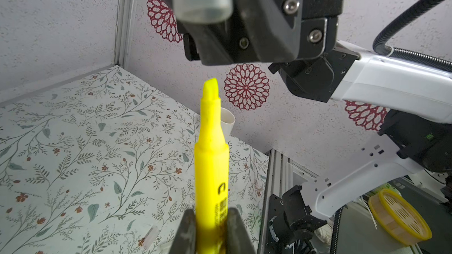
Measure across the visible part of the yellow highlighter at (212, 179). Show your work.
True span ≈ 1.4 cm
Endpoints: (195, 179), (228, 179)
Span in the image = 228 - 195 = 33 px
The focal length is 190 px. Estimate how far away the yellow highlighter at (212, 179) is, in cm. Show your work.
Distance = focal length * true span / span in the image = 190 * 1.4 / 33 = 8.1 cm
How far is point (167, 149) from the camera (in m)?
0.565
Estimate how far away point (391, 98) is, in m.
0.236
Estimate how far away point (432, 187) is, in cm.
92.2
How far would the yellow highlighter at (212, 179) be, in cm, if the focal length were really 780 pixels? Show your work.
Distance = focal length * true span / span in the image = 780 * 1.4 / 33 = 33.1 cm
